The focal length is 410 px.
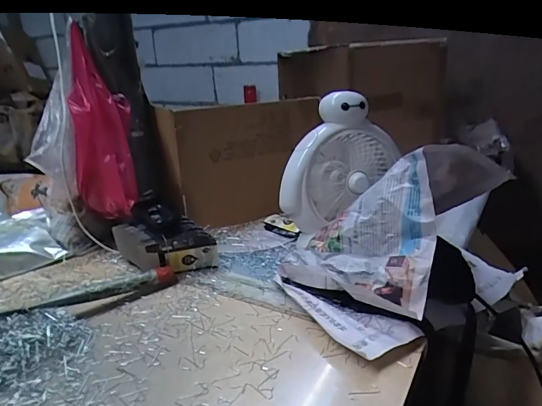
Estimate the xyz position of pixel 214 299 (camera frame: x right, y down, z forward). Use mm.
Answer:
(-86, 147, 621)

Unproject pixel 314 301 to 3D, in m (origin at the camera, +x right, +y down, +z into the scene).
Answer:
(0.060, 0.138, 0.573)

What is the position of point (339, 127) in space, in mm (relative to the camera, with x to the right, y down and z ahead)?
(123, -136, 734)

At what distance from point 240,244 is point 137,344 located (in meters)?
0.311

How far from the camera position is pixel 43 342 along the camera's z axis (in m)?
0.504

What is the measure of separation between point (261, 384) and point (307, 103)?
648 mm

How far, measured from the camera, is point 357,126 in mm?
748

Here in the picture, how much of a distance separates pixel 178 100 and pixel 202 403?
2044 mm

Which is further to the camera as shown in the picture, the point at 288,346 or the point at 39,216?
the point at 39,216

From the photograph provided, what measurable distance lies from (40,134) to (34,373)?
39.3 centimetres

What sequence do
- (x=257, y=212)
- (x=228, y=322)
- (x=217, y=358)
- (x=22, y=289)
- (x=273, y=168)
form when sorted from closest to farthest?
(x=217, y=358) < (x=228, y=322) < (x=22, y=289) < (x=273, y=168) < (x=257, y=212)

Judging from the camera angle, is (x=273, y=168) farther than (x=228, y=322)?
Yes

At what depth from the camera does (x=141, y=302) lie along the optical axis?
62.1 cm

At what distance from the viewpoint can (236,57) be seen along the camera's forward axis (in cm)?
190.6

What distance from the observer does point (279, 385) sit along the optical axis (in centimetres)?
45.2

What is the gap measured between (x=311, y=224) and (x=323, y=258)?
0.479ft

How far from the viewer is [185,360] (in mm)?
497

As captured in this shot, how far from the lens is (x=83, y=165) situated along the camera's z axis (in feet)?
2.374

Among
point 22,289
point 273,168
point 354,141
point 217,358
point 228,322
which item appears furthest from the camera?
point 273,168

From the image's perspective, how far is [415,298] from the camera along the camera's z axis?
0.502m

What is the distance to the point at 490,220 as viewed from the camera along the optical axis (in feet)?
4.985

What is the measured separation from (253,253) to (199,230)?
0.422 feet

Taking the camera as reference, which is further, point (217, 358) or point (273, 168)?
point (273, 168)
